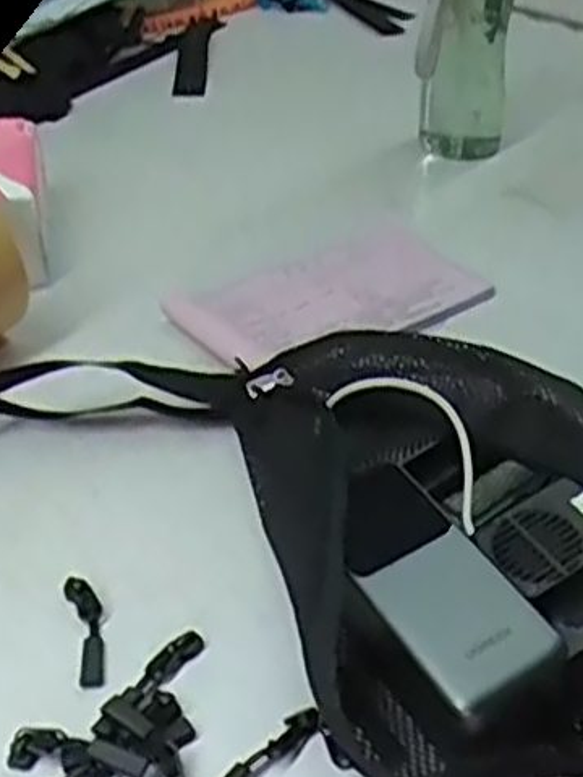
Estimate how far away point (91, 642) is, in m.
0.43
